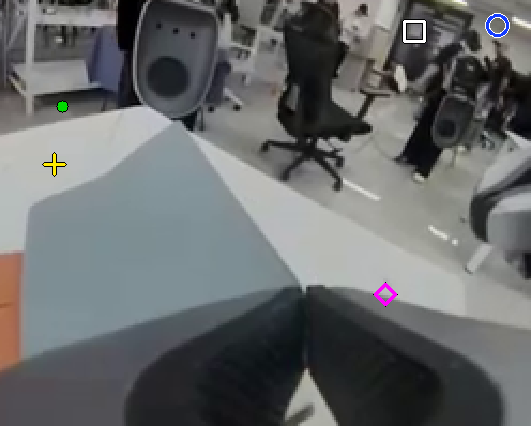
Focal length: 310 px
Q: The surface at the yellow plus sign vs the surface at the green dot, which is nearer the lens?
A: the surface at the yellow plus sign
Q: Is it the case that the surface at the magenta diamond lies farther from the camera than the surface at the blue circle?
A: no
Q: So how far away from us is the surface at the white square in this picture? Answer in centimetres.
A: 470 cm
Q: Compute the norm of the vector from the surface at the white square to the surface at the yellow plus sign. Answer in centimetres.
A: 625 cm
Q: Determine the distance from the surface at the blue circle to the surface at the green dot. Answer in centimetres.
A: 662 cm
